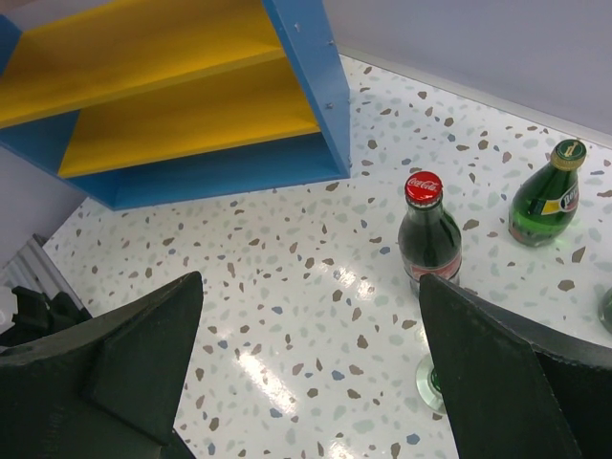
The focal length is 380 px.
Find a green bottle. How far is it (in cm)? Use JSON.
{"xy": [545, 205], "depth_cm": 41.1}
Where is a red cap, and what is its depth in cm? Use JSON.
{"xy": [424, 185], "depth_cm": 27.8}
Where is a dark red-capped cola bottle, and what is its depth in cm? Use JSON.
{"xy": [430, 234], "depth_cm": 32.9}
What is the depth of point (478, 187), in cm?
56.2
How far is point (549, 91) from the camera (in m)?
0.548
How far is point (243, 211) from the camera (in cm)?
68.1
